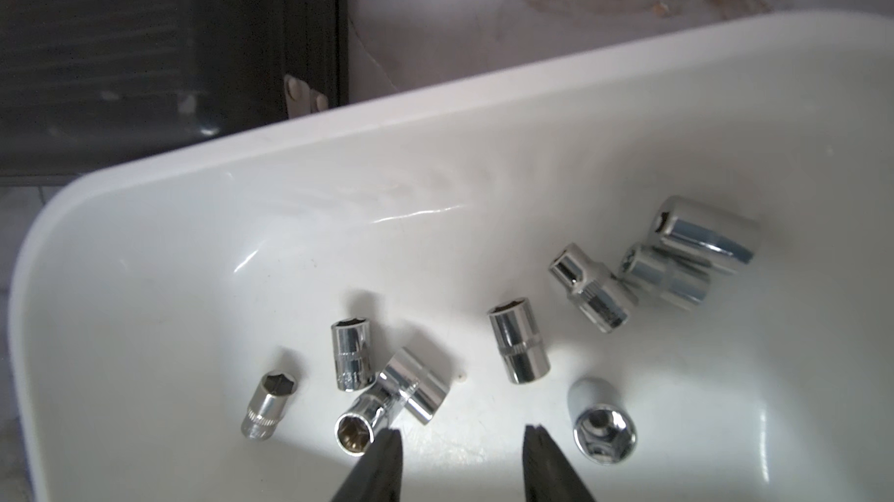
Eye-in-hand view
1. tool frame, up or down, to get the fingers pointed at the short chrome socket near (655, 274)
up
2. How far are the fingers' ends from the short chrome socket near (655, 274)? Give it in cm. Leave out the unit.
7.9
